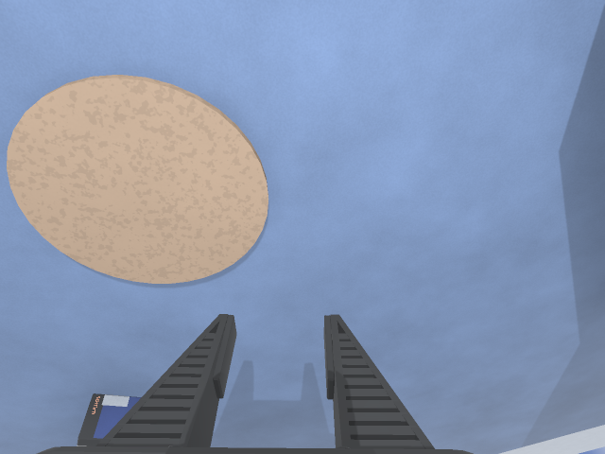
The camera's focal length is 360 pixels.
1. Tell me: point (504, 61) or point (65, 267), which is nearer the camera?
Point (504, 61).
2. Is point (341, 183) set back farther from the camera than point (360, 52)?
Yes.
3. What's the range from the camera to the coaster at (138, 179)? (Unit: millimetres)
149 millimeters.
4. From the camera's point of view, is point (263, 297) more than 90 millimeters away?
Yes.
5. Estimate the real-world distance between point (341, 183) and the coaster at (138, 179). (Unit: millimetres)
89 millimeters.
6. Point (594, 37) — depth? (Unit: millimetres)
138 millimeters.
